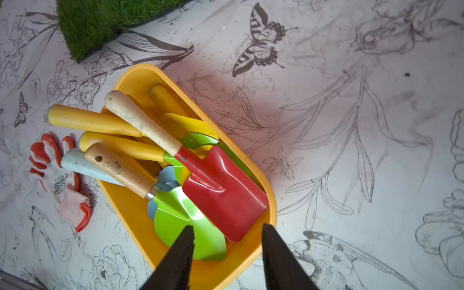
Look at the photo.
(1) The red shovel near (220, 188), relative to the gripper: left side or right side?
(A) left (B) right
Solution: A
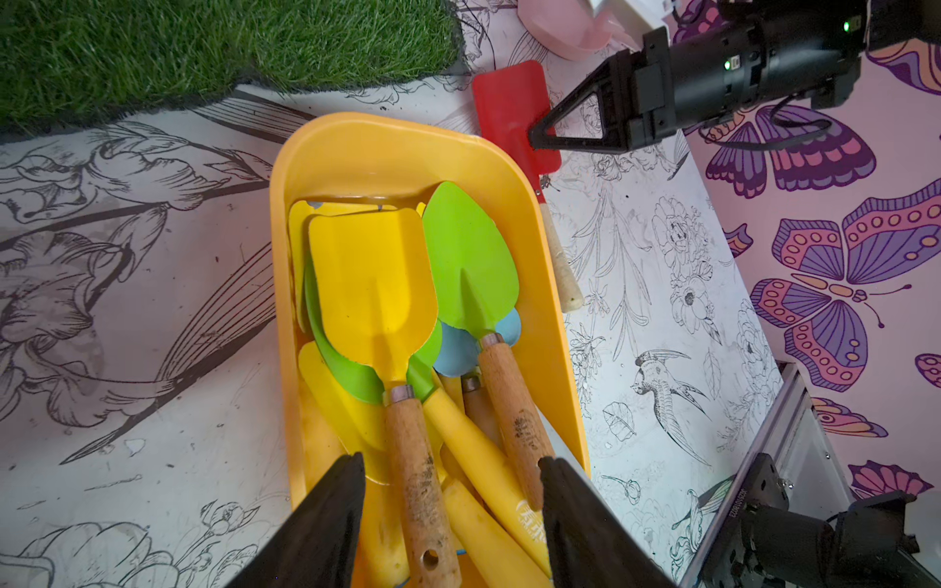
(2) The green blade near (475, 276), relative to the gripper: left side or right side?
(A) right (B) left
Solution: A
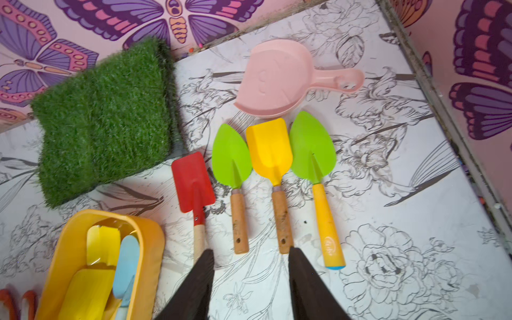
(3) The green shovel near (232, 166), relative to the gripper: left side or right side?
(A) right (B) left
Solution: B
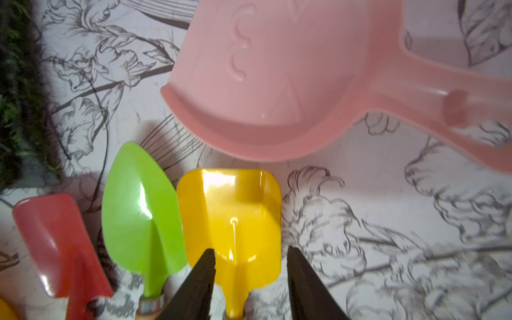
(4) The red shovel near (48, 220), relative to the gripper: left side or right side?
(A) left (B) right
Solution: A
